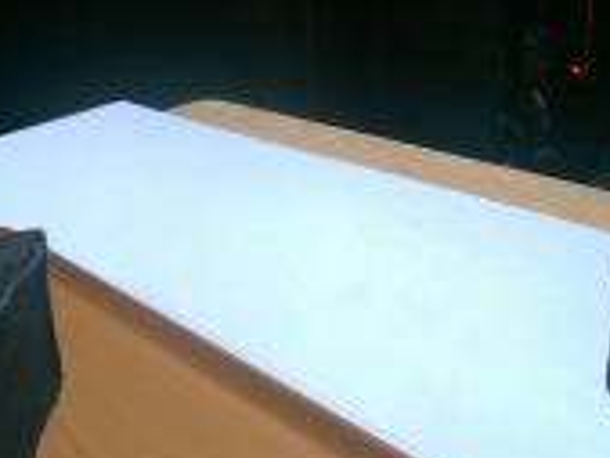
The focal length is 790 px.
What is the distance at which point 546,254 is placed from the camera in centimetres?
41.8

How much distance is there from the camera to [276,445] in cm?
28.8

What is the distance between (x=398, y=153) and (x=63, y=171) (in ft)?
0.848

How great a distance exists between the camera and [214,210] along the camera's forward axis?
496 millimetres

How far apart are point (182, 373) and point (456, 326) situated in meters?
0.126

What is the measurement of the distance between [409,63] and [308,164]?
1223 millimetres

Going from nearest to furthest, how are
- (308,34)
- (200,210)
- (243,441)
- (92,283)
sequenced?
(243,441) < (92,283) < (200,210) < (308,34)

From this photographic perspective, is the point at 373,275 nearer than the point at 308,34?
Yes

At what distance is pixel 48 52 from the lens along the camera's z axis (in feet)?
4.171

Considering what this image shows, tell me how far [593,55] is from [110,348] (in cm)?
192.0

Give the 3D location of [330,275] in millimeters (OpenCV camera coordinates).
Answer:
(12, 24, 411)

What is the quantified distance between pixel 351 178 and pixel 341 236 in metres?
0.088

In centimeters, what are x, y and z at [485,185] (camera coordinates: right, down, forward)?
(12.4, -3.0, 55.0)

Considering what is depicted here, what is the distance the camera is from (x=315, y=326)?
36.8 cm

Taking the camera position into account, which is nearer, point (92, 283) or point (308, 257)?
point (92, 283)

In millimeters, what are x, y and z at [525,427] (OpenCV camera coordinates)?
(81, 74, 297)

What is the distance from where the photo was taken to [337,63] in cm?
168.9

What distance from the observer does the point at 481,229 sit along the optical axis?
449 mm

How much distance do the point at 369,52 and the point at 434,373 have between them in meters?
1.482

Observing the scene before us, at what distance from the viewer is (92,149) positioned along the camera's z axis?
0.615 metres

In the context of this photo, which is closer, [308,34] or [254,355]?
[254,355]

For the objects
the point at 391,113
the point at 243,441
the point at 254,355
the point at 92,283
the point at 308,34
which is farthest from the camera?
the point at 391,113

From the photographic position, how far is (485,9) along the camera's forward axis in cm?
159.1
